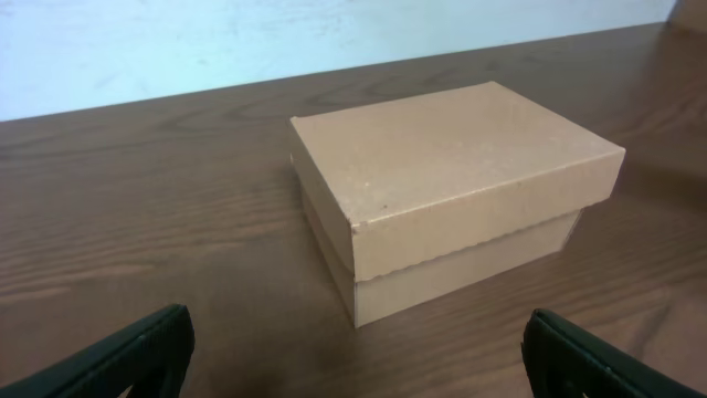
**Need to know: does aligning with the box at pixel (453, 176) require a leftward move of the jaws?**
No

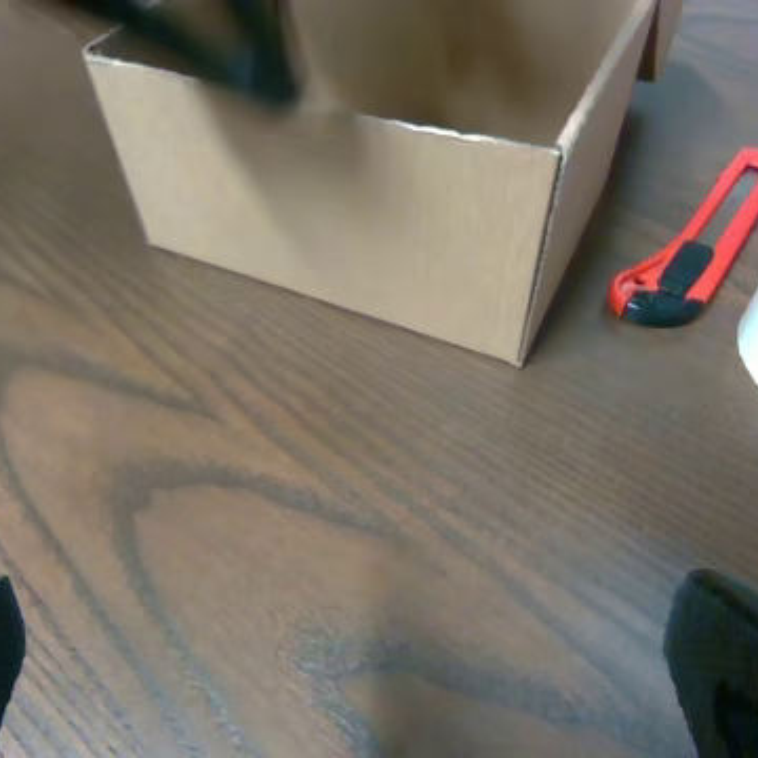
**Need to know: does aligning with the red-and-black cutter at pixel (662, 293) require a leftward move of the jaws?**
No

